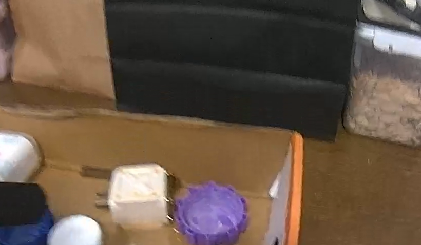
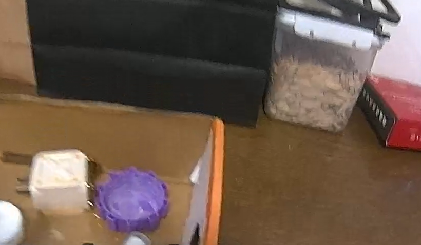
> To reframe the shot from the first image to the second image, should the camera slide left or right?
Right
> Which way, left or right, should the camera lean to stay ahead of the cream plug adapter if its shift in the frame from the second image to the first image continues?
Right
